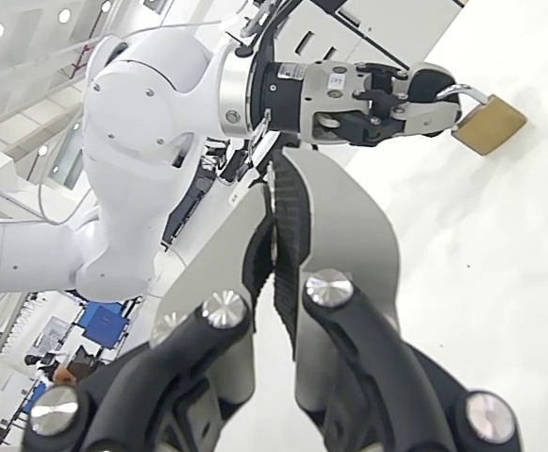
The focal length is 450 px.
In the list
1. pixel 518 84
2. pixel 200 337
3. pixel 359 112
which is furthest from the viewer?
pixel 518 84

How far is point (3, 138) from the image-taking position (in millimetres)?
5431

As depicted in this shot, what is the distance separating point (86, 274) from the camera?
1.593 feet

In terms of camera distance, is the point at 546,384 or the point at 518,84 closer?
the point at 546,384

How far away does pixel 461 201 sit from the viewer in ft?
1.187

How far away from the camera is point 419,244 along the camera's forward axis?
0.384m

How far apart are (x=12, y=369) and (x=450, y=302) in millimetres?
5606

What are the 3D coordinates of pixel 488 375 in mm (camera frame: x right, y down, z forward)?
(116, 80, 256)

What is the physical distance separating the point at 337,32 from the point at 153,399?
2.242 metres

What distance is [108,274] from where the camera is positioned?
49.2 centimetres

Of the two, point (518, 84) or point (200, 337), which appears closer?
point (200, 337)

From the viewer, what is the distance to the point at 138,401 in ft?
0.229

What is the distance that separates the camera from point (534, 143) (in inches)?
12.44

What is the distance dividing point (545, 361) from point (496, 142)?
7.26 inches

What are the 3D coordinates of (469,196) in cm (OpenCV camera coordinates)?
(15.2, -2.4, 35.5)

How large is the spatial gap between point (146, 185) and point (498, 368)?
30.9 centimetres

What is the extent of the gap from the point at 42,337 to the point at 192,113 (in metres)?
5.179

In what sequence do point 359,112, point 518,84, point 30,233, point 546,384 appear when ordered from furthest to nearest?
point 30,233, point 518,84, point 359,112, point 546,384

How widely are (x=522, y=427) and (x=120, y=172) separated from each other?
34.5 cm

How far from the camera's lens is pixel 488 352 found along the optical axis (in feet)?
0.869

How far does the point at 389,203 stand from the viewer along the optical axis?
473 mm

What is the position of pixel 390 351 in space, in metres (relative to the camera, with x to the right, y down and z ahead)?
(0.019, 0.020, 0.075)

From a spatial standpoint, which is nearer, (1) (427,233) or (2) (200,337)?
(2) (200,337)
